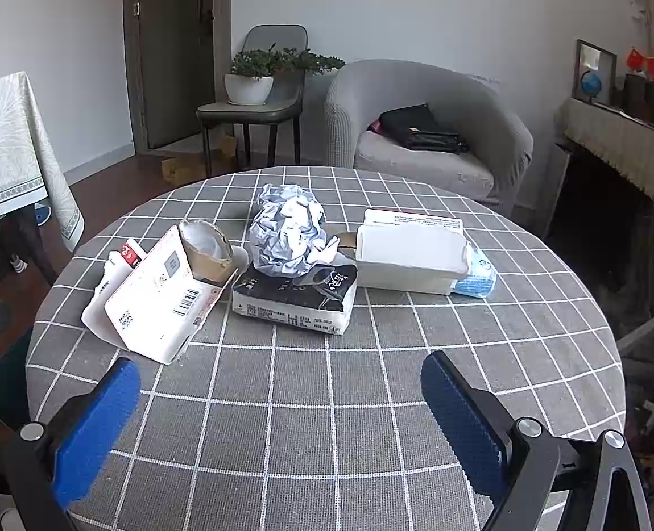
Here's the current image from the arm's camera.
What distance separates pixel 75,359 from the camera? No need to be exact.
Answer:
Looking through the camera, pixel 75,359 is about 0.17 meters away.
Range to the crumpled grey-white paper ball near 289,235? No need to be exact.
Answer:
The distance between the lens and the crumpled grey-white paper ball near 289,235 is 0.21 meters.
Between pixel 103,197 and the black packet near 298,299, which is further from where the shot was taken?
Answer:
Looking at the black packet near 298,299 and pixel 103,197, the one further back is pixel 103,197.
